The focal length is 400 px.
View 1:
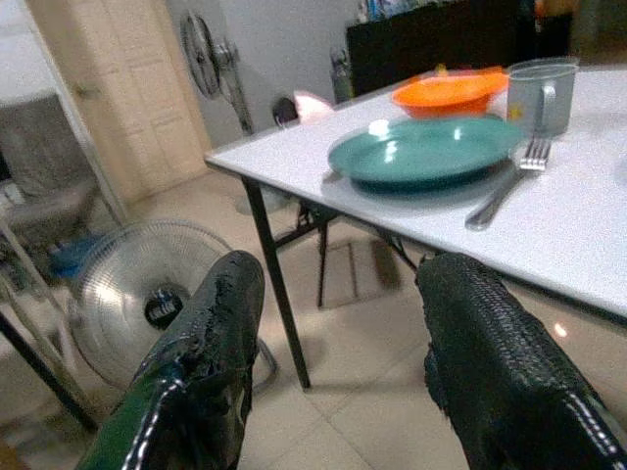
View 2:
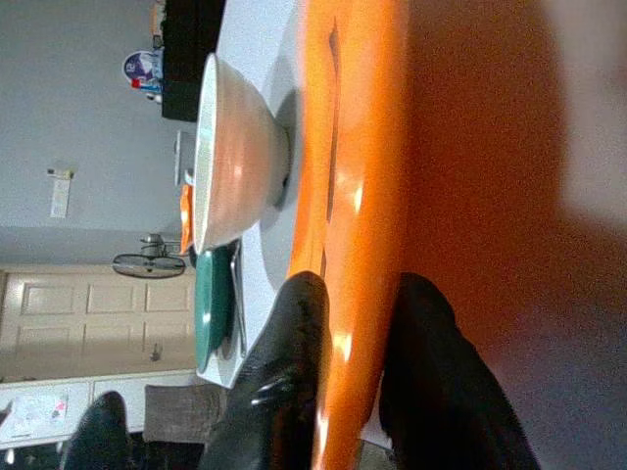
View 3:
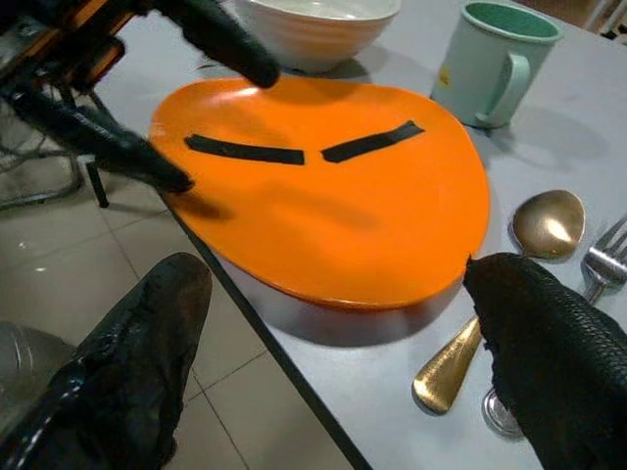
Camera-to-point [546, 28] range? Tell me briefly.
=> Approximately 31.3cm.
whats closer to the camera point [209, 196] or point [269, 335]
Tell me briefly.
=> Looks like point [269, 335].
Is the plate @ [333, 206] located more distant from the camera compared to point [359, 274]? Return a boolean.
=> True
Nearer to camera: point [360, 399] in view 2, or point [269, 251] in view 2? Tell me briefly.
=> Pretty sure it's point [360, 399] in view 2.
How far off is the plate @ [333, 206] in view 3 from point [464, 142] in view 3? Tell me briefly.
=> The distance is about 11.9cm.
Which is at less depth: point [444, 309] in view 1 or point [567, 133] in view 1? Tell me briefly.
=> The nearer one is point [444, 309] in view 1.
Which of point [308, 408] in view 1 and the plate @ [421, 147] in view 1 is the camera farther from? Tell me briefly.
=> Point [308, 408] in view 1 is further away.
